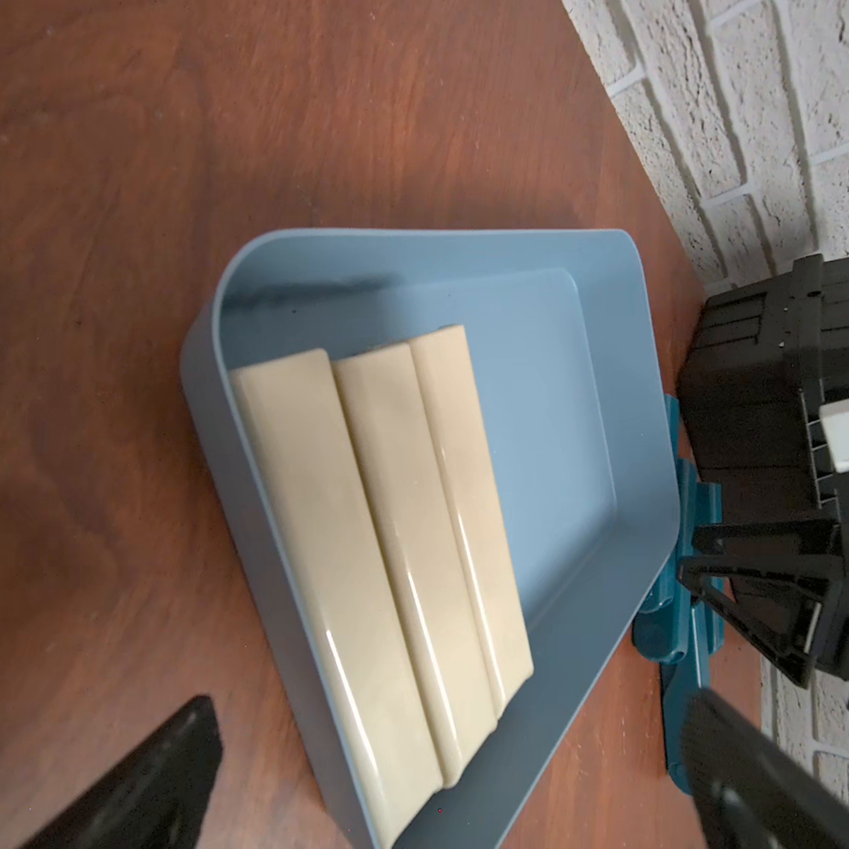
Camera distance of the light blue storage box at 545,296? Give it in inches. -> Approximately 11.0 inches.
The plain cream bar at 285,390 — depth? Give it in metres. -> 0.113 metres, roughly.
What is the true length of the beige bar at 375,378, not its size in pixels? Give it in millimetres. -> Around 131 millimetres, longest side.
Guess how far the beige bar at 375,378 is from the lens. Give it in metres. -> 0.137 metres or so.
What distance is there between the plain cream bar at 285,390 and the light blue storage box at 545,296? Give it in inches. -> ~7.9 inches
